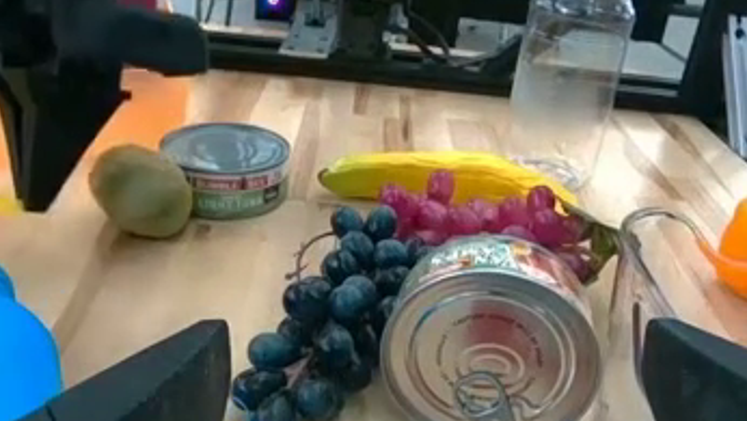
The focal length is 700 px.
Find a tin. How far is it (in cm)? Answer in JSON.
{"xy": [225, 169], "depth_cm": 42.6}
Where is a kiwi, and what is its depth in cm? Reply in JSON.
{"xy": [139, 186], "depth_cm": 38.9}
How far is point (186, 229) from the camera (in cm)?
42.4
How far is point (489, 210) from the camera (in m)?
0.39
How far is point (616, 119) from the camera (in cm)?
71.4
